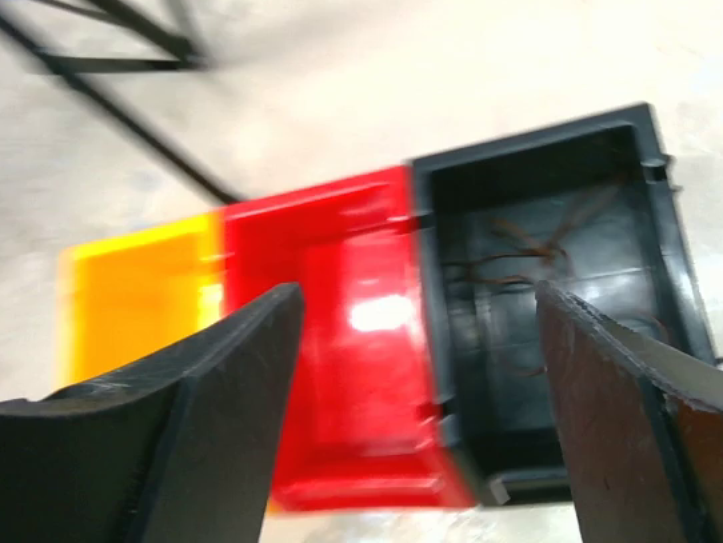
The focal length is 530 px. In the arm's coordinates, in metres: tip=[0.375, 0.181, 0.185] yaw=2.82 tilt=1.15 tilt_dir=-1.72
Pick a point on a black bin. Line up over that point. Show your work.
Black bin: at (492, 199)
Spot straight below the gripper: (522, 328)
Offset right in the image: about -0.011 m
Offset up in the image: about 0.075 m
Image right, in the arm's axes = (cos(yaw), sin(yaw)) = (cos(2.82), sin(2.82)) = (-0.949, 0.316)
Image up, in the arm's axes = (-sin(yaw), cos(yaw)) = (-0.316, -0.949)
Move = offset right * image right + offset up * image up = -0.011 * (-0.949, 0.316) + 0.075 * (-0.316, -0.949) = (-0.013, -0.075) m
Target = tip + move = (0.375, 0.181) + (-0.013, -0.075) = (0.362, 0.106) m
Length of the move = sqrt((-0.013)^2 + (-0.075)^2) = 0.076 m
Lined up already (within 0.02 m)? 0.076 >= 0.02, so no
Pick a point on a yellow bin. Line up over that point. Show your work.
Yellow bin: at (139, 290)
Spot straight below the gripper: (522, 328)
Offset right in the image: about -0.270 m
Offset up in the image: about 0.029 m
Image right, in the arm's axes = (cos(yaw), sin(yaw)) = (cos(2.82), sin(2.82)) = (-0.949, 0.316)
Image up, in the arm's axes = (-sin(yaw), cos(yaw)) = (-0.316, -0.949)
Move = offset right * image right + offset up * image up = -0.270 * (-0.949, 0.316) + 0.029 * (-0.316, -0.949) = (0.247, -0.113) m
Target = tip + move = (0.375, 0.181) + (0.247, -0.113) = (0.622, 0.068) m
Length of the move = sqrt(0.247^2 + (-0.113)^2) = 0.272 m
Lined up already (within 0.02 m)? 0.272 >= 0.02, so no
